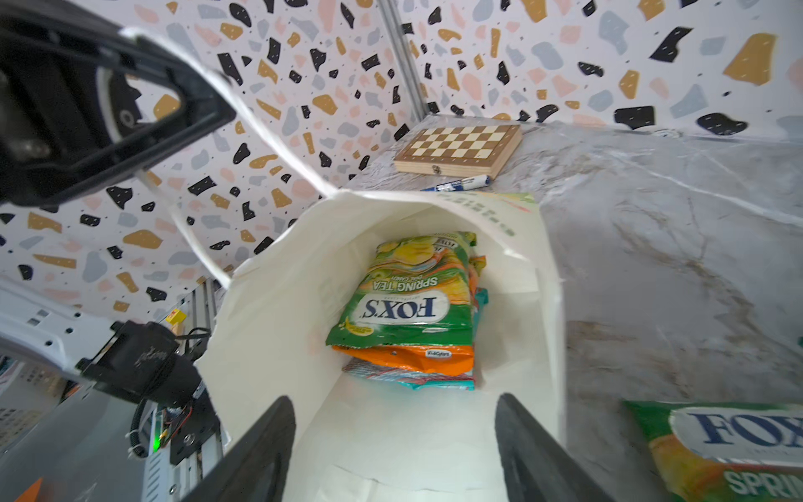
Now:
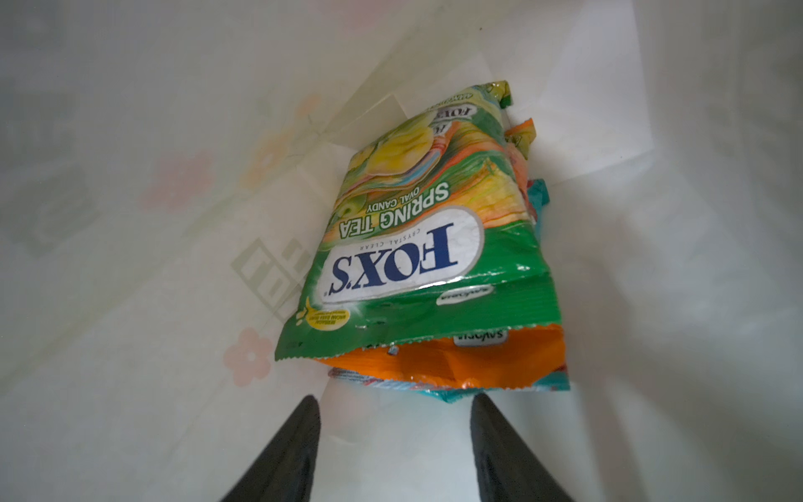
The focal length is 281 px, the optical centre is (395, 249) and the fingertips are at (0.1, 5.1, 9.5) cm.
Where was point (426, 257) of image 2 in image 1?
[420, 310]
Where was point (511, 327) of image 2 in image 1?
[452, 346]
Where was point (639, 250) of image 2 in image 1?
[520, 337]
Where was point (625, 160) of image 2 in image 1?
[526, 292]
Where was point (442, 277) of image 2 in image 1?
[426, 321]
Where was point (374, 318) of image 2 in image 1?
[388, 333]
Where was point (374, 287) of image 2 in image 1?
[390, 319]
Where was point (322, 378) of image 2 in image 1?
[338, 370]
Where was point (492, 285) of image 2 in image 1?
[448, 329]
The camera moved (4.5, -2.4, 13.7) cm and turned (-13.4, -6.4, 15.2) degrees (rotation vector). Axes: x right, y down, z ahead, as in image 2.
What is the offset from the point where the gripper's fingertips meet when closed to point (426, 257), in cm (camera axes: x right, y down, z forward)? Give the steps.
Same point in image 1: (420, 310)
Lens distortion: small
With the camera's turn undone = (420, 310) rotated by (13.4, 6.4, -15.2) degrees = (458, 232)
Disparity in x = 458 − 426 = 32 px
Pixels from centre = 458 − 395 = 63 px
Depth = (focal length × move right − pixels from centre × move ahead) / disparity = (281 × 4.5 − 63 × 13.7) / 32 = (1264.5 − 863.1) / 32 = 401.4 / 32 = 12.5 cm
Right of the camera = (x − centre x) × depth / focal length = (426 − 395) × 12.5 / 281 = 1.4 cm
Down from the camera = (y − centre y) × depth / focal length = (257 − 249) × 12.5 / 281 = 0.4 cm
Offset = (right, down, depth) − fingertips = (1.4, 0.4, 12.5) − (0.1, 5.1, 9.5) = (1.3, -4.7, 3.0) cm
Between the fingers? no
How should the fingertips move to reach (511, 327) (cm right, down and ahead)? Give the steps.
Same point in image 1: (452, 346)
Lens distortion: small, but non-square pixels can throw off triangulation
Depth ≈ 10.3 cm
Right of the camera ≈ 4.3 cm
Down from the camera ≈ 2.6 cm
Offset = (right, down, depth) − fingertips = (4.3, 2.6, 10.3) − (0.1, 5.1, 9.5) = (4.2, -2.5, 0.8) cm
Between the fingers? no
